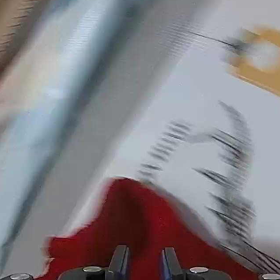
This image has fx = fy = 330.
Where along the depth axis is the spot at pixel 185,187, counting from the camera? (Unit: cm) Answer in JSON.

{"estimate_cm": 28.0}

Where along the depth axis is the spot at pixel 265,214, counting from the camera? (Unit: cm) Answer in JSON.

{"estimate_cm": 21.8}

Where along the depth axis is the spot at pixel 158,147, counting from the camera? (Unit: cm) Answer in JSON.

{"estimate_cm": 32.3}

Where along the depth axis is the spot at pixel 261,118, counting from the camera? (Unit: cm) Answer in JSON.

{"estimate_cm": 25.2}

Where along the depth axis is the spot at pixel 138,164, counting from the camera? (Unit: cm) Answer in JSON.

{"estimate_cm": 33.4}

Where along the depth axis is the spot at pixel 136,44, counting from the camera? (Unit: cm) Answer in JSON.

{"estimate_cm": 42.5}

